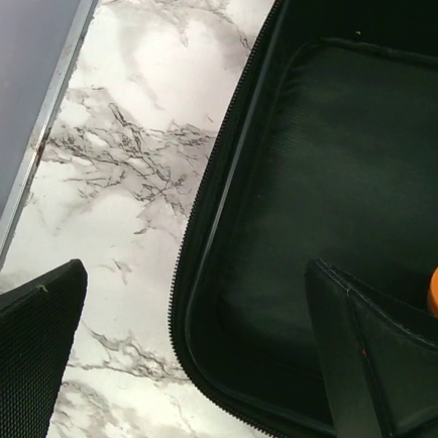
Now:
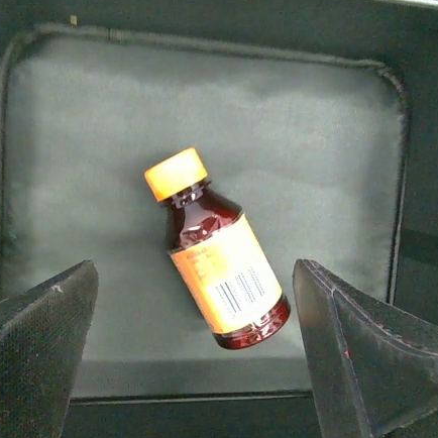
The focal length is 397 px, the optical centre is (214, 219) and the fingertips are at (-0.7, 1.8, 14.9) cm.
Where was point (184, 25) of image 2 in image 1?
out of view
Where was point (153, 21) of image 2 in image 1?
[428, 40]
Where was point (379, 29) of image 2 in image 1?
out of view
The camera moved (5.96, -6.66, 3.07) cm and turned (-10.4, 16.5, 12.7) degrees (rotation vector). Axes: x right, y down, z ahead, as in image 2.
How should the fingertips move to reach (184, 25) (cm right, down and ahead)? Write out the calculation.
Same point in image 1: out of view, so can't triangulate
Estimated depth ≈ 20.5 cm
Right of the camera = (x − centre x) × depth ÷ focal length = (184 − 214) × 20.5 ÷ 397 = -1.5 cm
Down from the camera = (y − centre y) × depth ÷ focal length = (25 − 219) × 20.5 ÷ 397 = -10.0 cm
From the fingertips = (right, down, depth) − fingertips = (-1.5, -10.0, 20.5) − (-0.7, 1.8, 14.9) = (-0.8, -11.8, 5.6) cm
Between the fingers? no
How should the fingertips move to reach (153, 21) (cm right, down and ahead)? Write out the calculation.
Same point in image 1: (428, 40)
Lens distortion: small
With the camera's turn undone = (428, 40) rotated by (10.4, -16.5, -12.7) degrees = (262, -65)
Disparity in x = 262 − 153 = 109 px
Pixels from centre = 262 − 214 = 48 px
Depth = (focal length × move right − pixels from centre × move ahead) ÷ disparity = (397 × 5.96 − 48 × 3.07) ÷ 109 = (2366.12 − 147.36) ÷ 109 = 2218.76 ÷ 109 = 20.4 cm
Right of the camera = (x − centre x) × depth ÷ focal length = (153 − 214) × 20.4 ÷ 397 = -3.1 cm
Down from the camera = (y − centre y) × depth ÷ focal length = (21 − 219) × 20.4 ÷ 397 = -10.2 cm
From the fingertips = (right, down, depth) − fingertips = (-3.1, -10.2, 20.4) − (-0.7, 1.8, 14.9) = (-2.4, -12.0, 5.5) cm
Between the fingers? no
